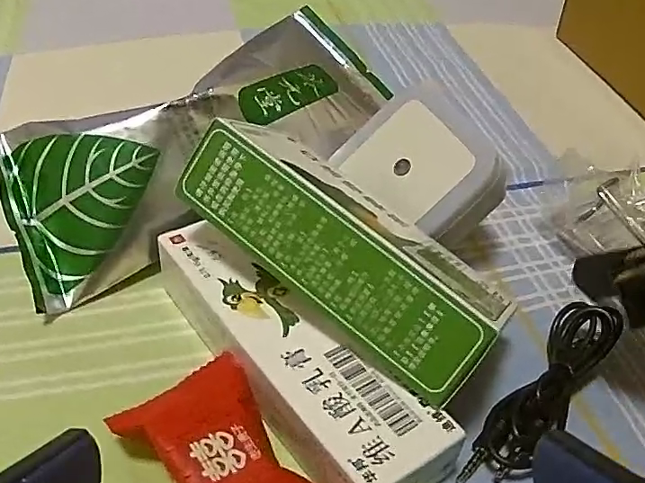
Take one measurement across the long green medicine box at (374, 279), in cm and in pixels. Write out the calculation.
Real size ≈ 11.4 cm
Opposite edges: (198, 142), (480, 362)
Apparent size = √((480 - 198)² + (362 - 142)²) = 358 px
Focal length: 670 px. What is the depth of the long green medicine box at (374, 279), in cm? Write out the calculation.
Depth = focal length · real size / apparent size = 670 · 11.4 / 358 = 21.3 cm
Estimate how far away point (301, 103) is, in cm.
28.5
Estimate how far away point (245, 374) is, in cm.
21.4
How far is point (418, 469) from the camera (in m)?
0.184
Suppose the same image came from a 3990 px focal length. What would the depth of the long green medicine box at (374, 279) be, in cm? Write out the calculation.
Depth = focal length · real size / apparent size = 3990 · 11.4 / 358 = 127.1 cm
